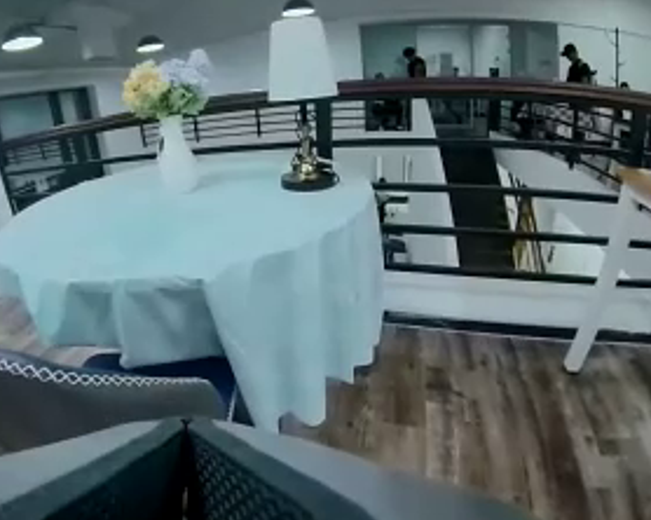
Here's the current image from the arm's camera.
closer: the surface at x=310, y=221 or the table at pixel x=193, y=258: table at pixel x=193, y=258
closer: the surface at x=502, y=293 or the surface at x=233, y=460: surface at x=233, y=460
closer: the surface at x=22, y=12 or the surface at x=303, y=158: surface at x=303, y=158
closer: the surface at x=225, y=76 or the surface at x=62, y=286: surface at x=62, y=286
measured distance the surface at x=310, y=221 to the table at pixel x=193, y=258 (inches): 9.2
